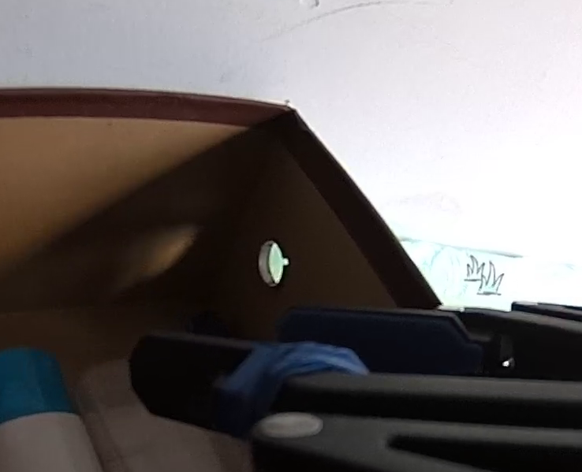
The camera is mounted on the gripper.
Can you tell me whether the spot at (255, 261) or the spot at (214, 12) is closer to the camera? the spot at (214, 12)
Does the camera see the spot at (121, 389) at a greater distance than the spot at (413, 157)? no
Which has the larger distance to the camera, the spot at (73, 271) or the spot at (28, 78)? the spot at (73, 271)
